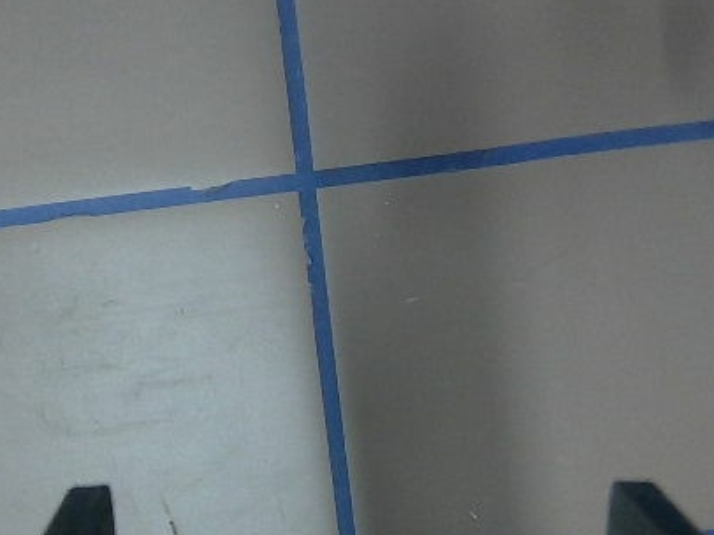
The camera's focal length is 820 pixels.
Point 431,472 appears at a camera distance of 19.0 in.
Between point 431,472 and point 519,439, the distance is 2.1 in.
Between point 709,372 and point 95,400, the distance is 13.9 in.
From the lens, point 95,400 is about 18.3 in away.
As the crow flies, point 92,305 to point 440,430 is 8.4 in.
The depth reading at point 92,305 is 18.0 in.
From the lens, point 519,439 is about 19.0 in away.
